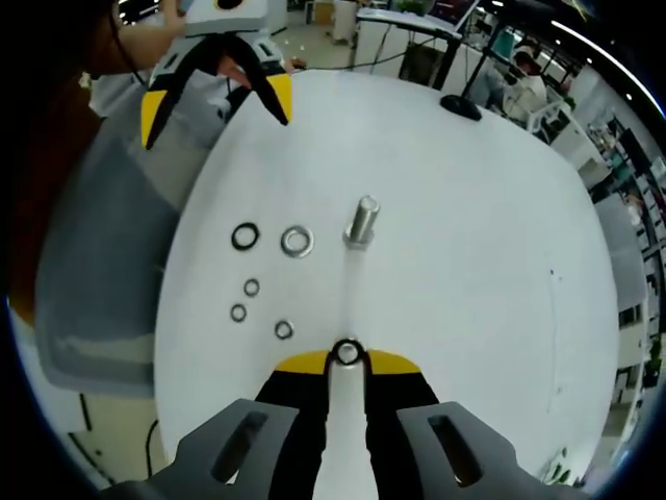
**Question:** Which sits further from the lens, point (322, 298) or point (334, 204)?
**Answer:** point (334, 204)

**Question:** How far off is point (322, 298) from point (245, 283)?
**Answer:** roughly 0.081 metres

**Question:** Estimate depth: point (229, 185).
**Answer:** roughly 0.253 metres

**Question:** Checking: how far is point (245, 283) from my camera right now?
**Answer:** roughly 0.211 metres

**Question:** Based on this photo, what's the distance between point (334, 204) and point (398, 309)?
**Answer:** roughly 0.137 metres

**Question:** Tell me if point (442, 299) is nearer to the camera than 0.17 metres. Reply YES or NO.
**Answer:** NO

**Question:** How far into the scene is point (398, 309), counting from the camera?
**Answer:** roughly 0.216 metres

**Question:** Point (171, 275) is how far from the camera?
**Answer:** roughly 0.205 metres

